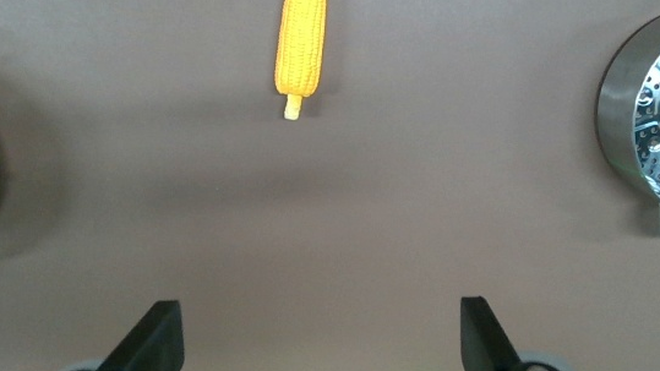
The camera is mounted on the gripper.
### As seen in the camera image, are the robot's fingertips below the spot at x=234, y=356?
No.

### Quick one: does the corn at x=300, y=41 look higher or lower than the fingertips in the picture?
In the picture, the corn at x=300, y=41 appears higher than the fingertips.

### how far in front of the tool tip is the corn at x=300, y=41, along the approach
The corn at x=300, y=41: 35.4 centimeters.

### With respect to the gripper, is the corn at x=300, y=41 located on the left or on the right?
left

